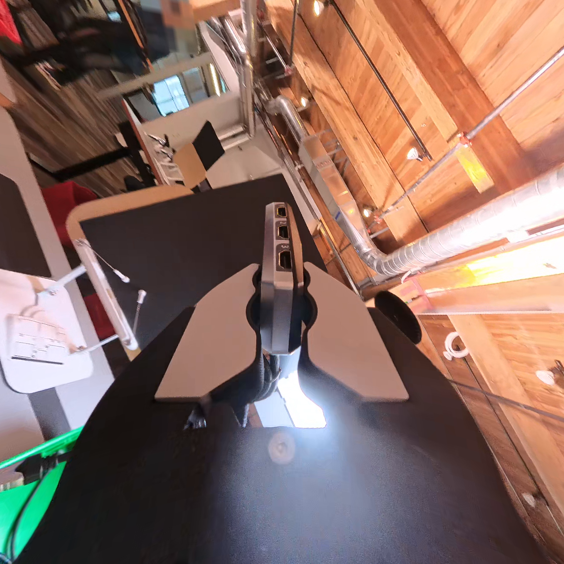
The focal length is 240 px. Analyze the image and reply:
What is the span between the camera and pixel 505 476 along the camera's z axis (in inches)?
147.35

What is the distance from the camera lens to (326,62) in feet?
10.98

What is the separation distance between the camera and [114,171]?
3.55 meters

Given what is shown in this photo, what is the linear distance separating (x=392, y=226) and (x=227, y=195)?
3.01 metres

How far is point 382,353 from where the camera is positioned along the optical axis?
0.07 m

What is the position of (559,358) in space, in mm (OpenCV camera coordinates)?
(2636, 731, 2251)

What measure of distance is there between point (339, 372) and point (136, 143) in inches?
98.50

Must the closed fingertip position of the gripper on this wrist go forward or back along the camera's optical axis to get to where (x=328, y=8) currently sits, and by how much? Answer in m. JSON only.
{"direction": "forward", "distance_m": 2.772}

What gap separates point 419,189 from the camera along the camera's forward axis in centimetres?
286.2

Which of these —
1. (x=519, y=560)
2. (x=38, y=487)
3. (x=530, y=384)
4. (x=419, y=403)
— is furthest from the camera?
(x=530, y=384)

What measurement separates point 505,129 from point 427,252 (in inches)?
41.99

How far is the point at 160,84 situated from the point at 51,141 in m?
3.71

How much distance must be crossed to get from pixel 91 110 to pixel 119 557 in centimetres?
557.2

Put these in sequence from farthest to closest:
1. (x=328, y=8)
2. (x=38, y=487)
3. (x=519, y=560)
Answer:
(x=328, y=8), (x=38, y=487), (x=519, y=560)

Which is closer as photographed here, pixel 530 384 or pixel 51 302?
pixel 51 302

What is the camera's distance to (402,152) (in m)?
2.88

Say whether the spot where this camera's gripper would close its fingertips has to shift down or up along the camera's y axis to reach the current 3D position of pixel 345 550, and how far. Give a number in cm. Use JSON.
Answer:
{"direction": "down", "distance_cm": 5.1}

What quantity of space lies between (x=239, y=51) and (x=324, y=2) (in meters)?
1.38

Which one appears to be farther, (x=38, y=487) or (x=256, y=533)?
(x=38, y=487)

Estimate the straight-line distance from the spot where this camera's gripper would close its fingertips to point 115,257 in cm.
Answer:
41.9

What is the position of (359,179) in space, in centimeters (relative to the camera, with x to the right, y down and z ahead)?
(126.5, -167.4, 388.1)

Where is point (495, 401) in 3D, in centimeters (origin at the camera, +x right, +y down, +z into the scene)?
(296.4, 165.8, 328.6)

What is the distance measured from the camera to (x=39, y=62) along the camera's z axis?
7.757 ft

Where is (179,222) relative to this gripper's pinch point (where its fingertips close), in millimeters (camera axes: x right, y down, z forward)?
(-210, -114, 343)

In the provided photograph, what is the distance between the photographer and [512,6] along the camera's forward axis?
5.116ft

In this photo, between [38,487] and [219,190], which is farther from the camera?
[219,190]

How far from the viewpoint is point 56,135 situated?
2.38m
